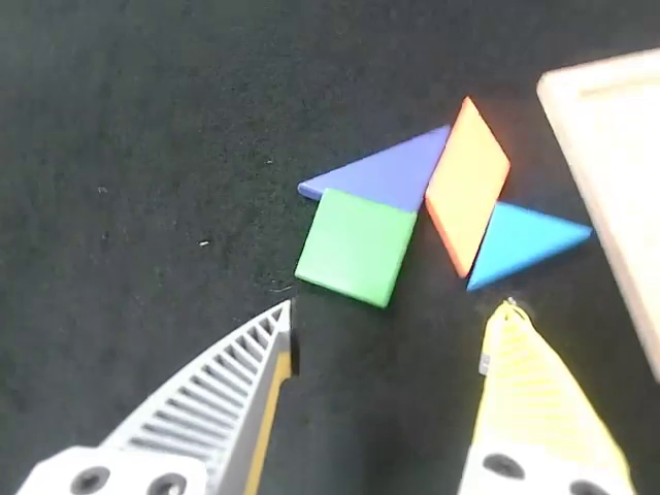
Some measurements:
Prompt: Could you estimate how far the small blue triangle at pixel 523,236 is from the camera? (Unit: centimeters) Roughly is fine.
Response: I'd say 16 centimeters.

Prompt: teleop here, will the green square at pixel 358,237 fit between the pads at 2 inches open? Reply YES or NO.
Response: YES

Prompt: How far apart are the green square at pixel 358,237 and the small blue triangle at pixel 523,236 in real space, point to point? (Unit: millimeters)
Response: They're about 58 millimeters apart.

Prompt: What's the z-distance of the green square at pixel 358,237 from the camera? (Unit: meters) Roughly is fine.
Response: It's about 0.16 meters away.

